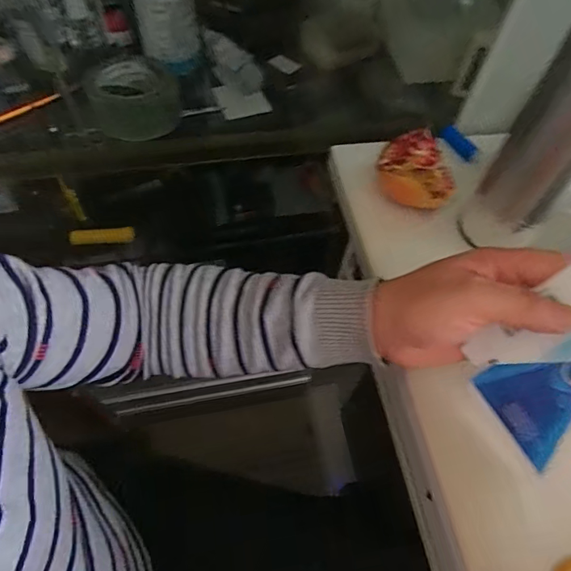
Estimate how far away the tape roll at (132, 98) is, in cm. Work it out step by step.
Endpoints: (86, 94), (180, 94)
Physical size ≈ 11.2 cm
Size in pixels = 180 − 86 = 94 px
Focal length ≈ 440 px
Depth = focal length × physical size ÷ size in pixels = 440 × 11.2 ÷ 94 = 52.4 cm
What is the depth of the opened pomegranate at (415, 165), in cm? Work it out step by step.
Endpoints: (420, 129), (420, 210)
Physical size ≈ 7.1 cm
Size in pixels = 210 − 129 = 81 px
Depth = focal length × physical size ÷ size in pixels = 440 × 7.1 ÷ 81 = 38.6 cm
